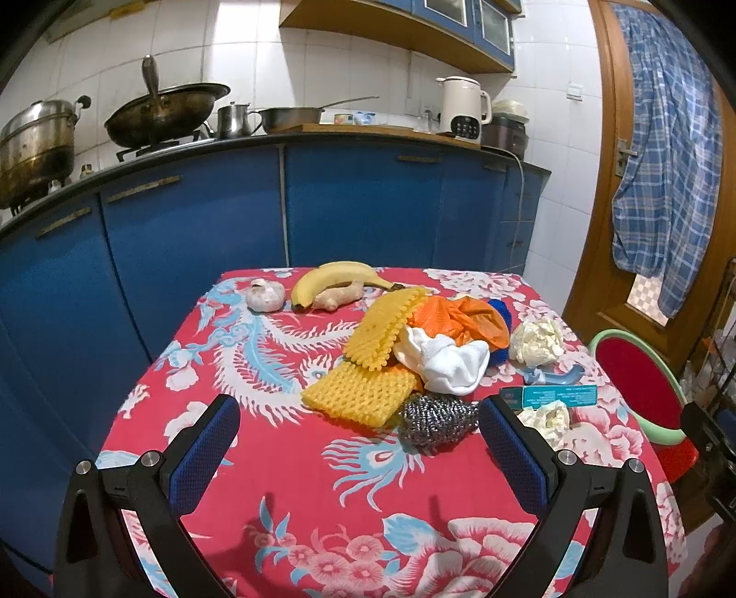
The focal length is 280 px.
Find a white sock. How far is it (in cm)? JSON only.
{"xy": [449, 364], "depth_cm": 19.7}
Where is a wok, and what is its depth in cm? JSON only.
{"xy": [161, 111], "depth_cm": 39.1}
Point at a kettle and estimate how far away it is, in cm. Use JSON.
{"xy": [462, 111], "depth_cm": 79.2}
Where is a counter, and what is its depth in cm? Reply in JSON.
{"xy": [353, 133], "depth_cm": 52.2}
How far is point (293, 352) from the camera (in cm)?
30.4
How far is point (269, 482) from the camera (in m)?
0.174
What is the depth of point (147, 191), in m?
0.379
